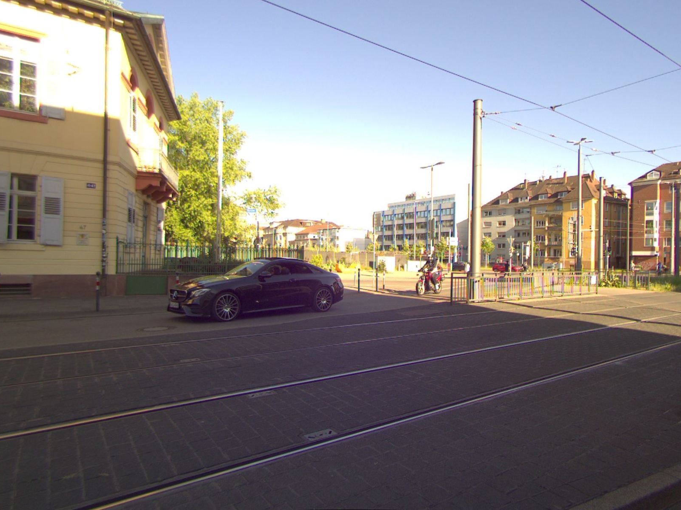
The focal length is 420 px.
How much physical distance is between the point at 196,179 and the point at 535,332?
4928 centimetres

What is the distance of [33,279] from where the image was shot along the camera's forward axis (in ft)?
43.0

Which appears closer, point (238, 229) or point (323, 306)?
point (323, 306)

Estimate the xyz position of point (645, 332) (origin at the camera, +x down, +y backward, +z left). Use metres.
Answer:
(1.46, -7.96, -5.94)

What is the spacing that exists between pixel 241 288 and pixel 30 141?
874 cm

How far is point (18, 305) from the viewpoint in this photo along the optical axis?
1111 cm

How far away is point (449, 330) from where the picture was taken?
774 centimetres

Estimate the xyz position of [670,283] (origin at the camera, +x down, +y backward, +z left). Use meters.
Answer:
(1.50, -22.08, -17.85)

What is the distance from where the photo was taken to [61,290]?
1346 cm

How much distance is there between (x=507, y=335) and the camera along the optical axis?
7.42m

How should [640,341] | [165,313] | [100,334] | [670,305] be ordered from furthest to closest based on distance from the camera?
1. [670,305]
2. [165,313]
3. [100,334]
4. [640,341]

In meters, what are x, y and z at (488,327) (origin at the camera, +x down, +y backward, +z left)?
(1.37, -8.09, -2.90)

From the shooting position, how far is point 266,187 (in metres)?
60.1

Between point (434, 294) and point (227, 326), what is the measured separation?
9.29 m

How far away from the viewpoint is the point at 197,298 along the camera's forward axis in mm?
9843

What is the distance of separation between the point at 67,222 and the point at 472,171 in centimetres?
1309

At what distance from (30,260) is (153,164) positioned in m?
8.43

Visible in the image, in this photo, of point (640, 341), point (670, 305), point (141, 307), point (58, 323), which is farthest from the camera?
point (670, 305)

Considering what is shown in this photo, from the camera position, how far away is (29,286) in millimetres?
13071

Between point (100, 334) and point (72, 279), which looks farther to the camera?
point (72, 279)

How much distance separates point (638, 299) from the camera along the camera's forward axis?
47.2 ft

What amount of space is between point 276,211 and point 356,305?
51799 millimetres
